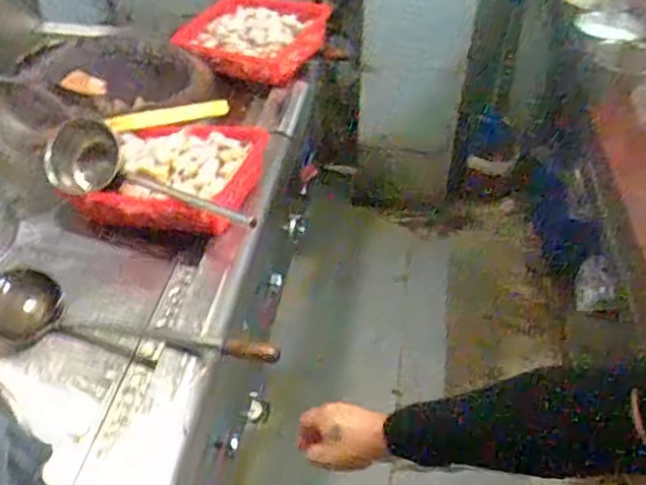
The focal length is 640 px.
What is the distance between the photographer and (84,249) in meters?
1.14

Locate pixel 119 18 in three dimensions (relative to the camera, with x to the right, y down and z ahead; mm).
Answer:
(-758, -831, 2409)

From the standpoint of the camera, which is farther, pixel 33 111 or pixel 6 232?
pixel 33 111

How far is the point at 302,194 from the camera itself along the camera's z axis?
1816 mm

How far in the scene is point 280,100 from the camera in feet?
5.40

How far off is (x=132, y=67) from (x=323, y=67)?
48.5cm

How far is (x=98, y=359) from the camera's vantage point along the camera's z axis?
0.96m

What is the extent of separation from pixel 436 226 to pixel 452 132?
1.098 ft

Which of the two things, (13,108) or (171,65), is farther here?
(171,65)

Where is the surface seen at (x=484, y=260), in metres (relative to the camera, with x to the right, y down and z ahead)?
(0.527, 0.061, 2.102)

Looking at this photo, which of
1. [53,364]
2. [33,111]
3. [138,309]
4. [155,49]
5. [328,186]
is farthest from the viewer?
[328,186]

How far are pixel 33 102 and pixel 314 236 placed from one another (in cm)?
83.3

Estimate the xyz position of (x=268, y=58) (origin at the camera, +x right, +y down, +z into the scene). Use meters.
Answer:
(-0.135, -0.447, 1.581)

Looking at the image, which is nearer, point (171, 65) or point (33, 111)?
point (33, 111)

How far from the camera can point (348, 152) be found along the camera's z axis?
74.19 inches

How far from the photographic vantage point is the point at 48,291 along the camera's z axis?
1020 mm

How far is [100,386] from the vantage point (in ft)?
3.07

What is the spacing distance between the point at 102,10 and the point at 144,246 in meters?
1.57

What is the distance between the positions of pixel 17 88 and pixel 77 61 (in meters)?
0.35

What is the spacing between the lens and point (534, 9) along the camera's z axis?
2069 mm

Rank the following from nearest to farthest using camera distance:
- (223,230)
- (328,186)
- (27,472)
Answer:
(27,472) → (223,230) → (328,186)

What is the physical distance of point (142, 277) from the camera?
1.12m

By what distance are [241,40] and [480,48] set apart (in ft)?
2.89
